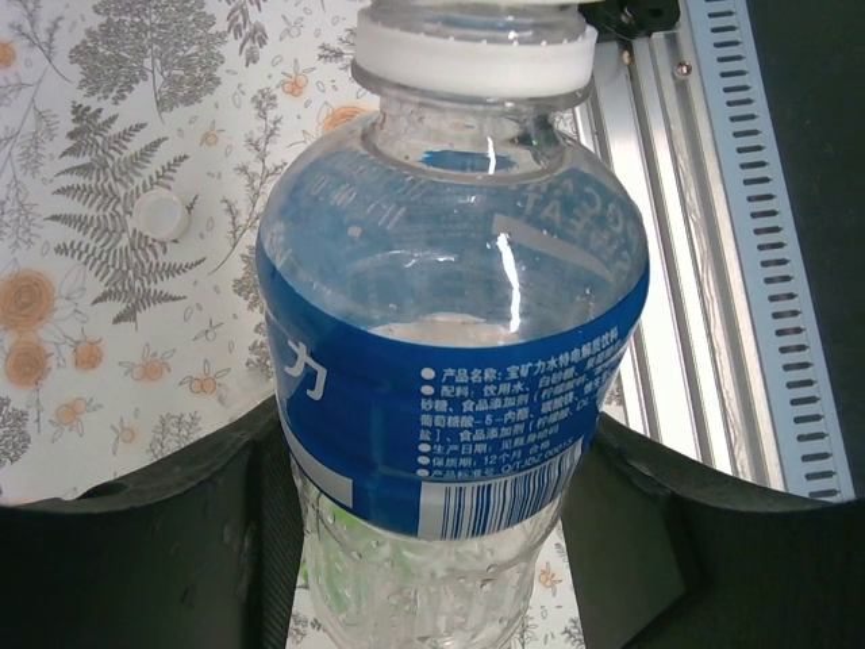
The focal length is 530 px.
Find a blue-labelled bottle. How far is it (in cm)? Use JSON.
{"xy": [453, 350], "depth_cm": 6.5}
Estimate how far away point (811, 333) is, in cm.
33.0
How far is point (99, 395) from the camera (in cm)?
33.1
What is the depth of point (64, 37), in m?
0.36
